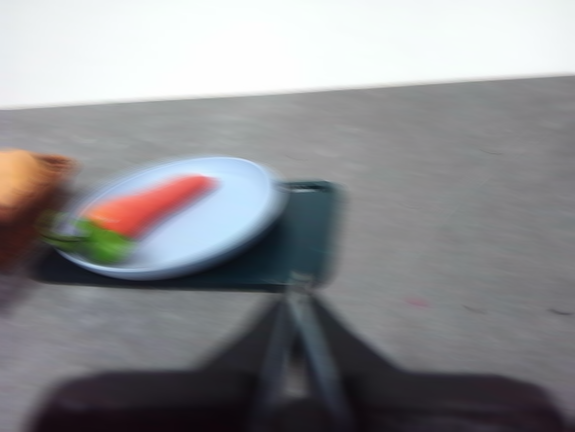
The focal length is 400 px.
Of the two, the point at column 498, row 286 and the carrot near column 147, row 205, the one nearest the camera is the point at column 498, row 286.
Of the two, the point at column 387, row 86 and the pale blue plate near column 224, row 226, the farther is the point at column 387, row 86.
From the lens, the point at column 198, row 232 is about 37.6 cm away.
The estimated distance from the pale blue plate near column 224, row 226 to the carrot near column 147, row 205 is 7.3 cm.
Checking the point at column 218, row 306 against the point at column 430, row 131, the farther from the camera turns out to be the point at column 430, row 131.
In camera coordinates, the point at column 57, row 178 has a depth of 39.1 cm.
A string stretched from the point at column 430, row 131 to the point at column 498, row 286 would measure 28.9 cm.
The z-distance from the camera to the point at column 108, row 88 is 80.6 cm.
